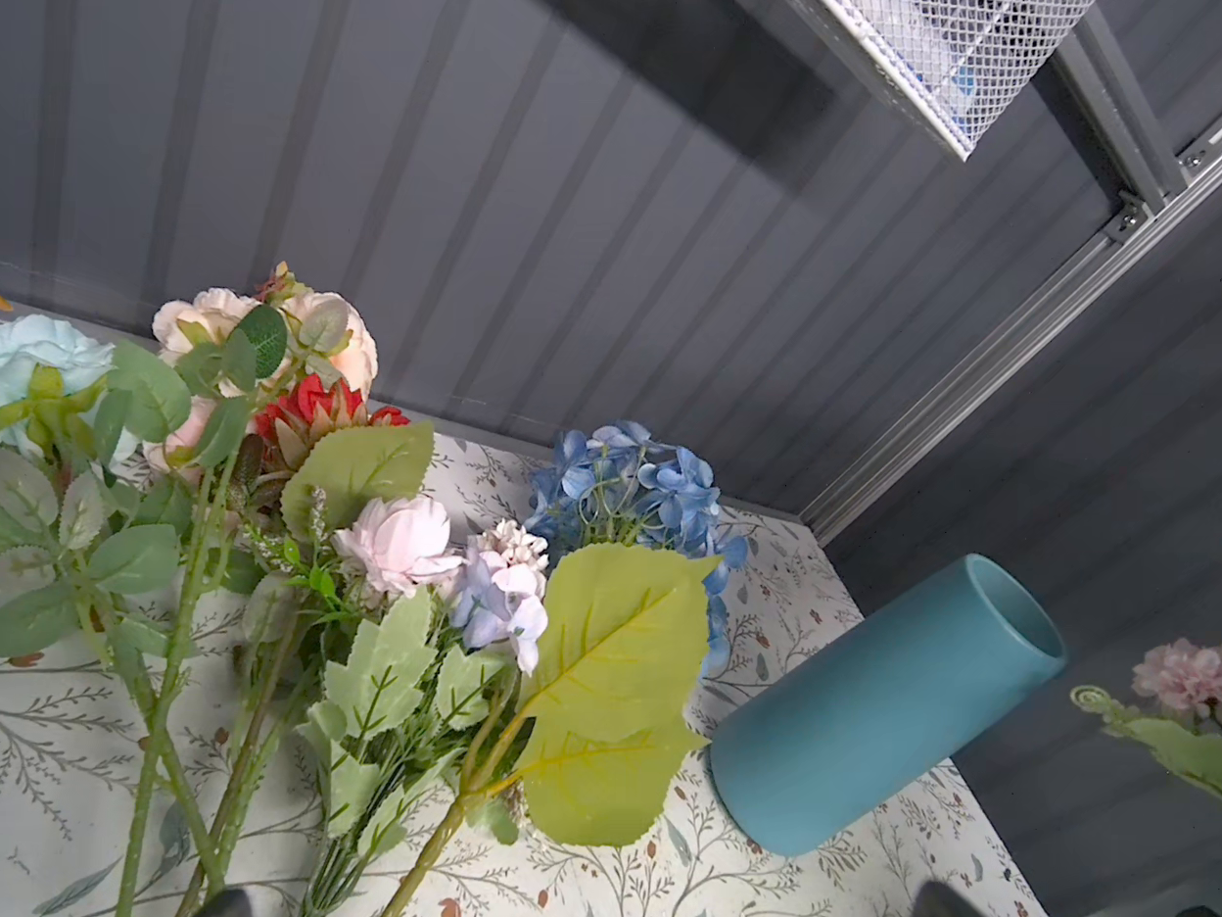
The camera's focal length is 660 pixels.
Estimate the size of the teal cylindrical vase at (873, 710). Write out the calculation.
True span: about 22.1 cm
Endpoints: (729, 810), (1034, 600)
Apparent span = sqrt((1034 - 729)^2 + (810 - 600)^2) = 370 px
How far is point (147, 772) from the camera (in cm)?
24.9
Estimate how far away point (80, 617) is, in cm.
26.6
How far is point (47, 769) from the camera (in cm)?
26.3
